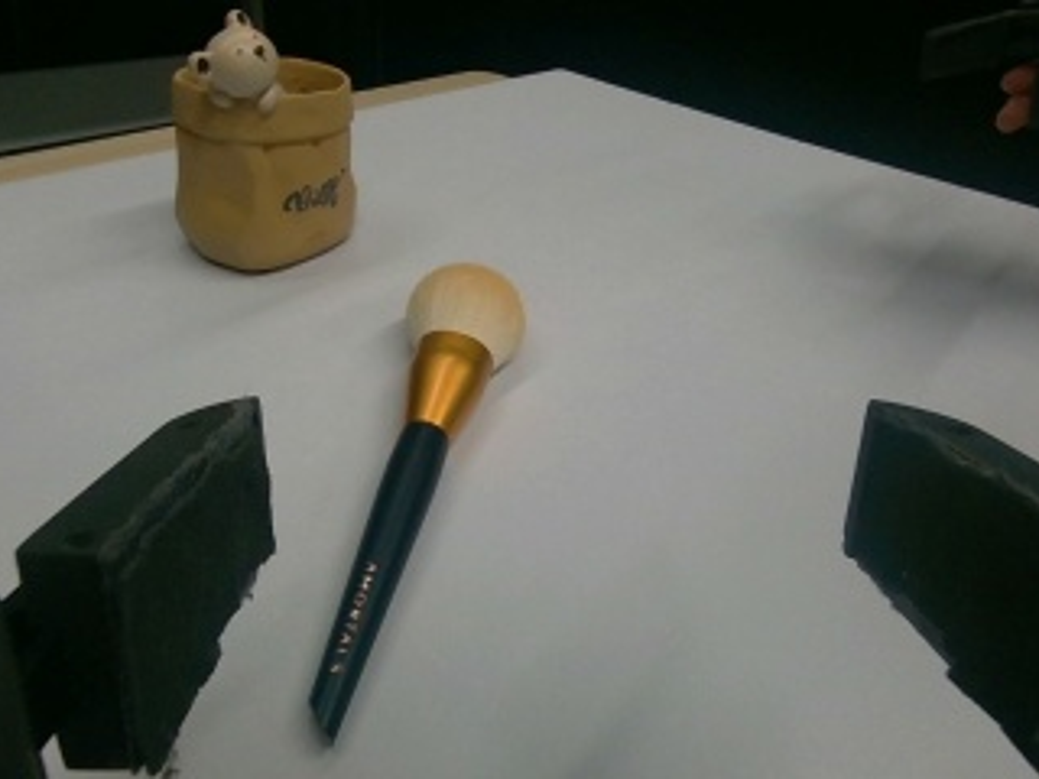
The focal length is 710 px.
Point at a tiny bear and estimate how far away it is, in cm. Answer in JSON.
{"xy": [235, 63], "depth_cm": 26.7}
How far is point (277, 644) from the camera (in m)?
0.18
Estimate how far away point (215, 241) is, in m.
0.31
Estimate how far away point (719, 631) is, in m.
0.20
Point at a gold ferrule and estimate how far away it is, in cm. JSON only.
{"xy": [452, 368], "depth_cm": 24.6}
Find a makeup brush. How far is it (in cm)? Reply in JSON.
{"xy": [465, 316], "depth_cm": 26.2}
